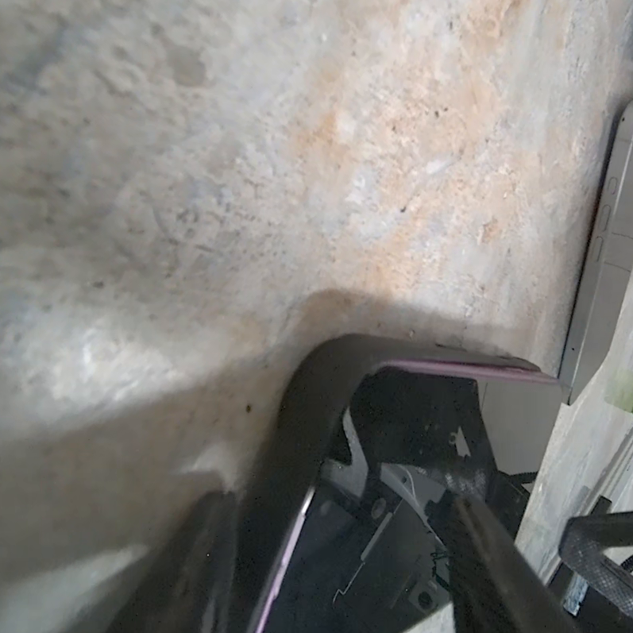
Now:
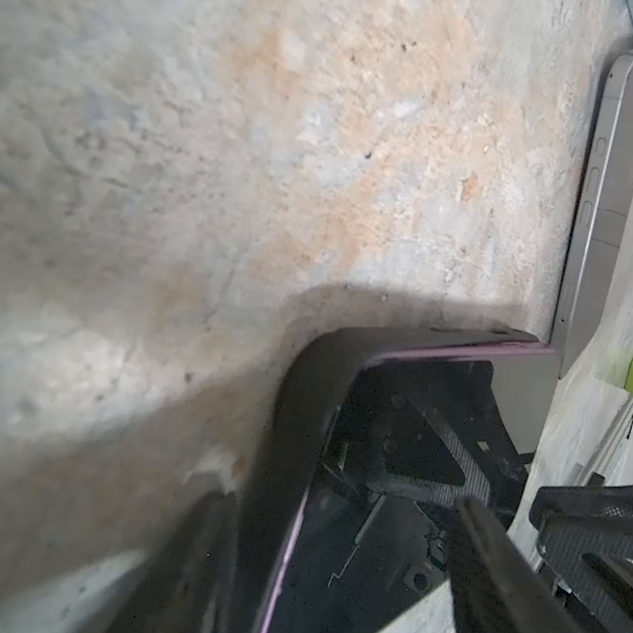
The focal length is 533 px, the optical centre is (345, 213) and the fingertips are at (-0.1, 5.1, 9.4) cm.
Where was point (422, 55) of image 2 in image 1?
[452, 118]
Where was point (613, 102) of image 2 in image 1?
[625, 144]
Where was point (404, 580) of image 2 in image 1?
[409, 599]
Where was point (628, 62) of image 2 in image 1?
out of view
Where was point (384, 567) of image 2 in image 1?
[388, 585]
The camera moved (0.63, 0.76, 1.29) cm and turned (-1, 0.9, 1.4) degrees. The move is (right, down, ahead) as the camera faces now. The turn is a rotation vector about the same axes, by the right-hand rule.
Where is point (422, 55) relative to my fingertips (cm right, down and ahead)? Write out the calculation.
Same point in image 1: (452, 118)
Lens distortion: small
Corrected for the turn = (452, 118) rotated by (1, -0.9, -1.4) degrees = (441, 106)
Disparity in y = 106 − 55 = 51 px
Pixels from centre = 106 − 213 = -107 px
Depth = (focal length × move down − pixels from centre × move ahead) ÷ disparity = (533 × 0.76 − (-107) × 1.29) ÷ 51 = (405.08 − (-138.03)) ÷ 51 = 543.11 ÷ 51 = 10.6 cm
Right of the camera = (x − centre x) × depth ÷ focal length = (422 − 345) × 10.6 ÷ 533 = 1.5 cm
Down from the camera = (y − centre y) × depth ÷ focal length = (55 − 213) × 10.6 ÷ 533 = -3.1 cm
Offset = (right, down, depth) − fingertips = (1.5, -3.1, 10.6) − (-0.1, 5.1, 9.4) = (1.6, -8.2, 1.2) cm
Between the fingers? no
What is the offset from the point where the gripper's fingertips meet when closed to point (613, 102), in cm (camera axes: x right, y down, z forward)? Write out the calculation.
Same point in image 1: (625, 144)
Lens distortion: small, but non-square pixels can throw off triangulation
Estimated depth ≈ 21.6 cm
Right of the camera ≈ 10.9 cm
Down from the camera ≈ -4.3 cm
Offset = (right, down, depth) − fingertips = (10.9, -4.3, 21.6) − (-0.1, 5.1, 9.4) = (11.0, -9.4, 12.2) cm
Between the fingers? no
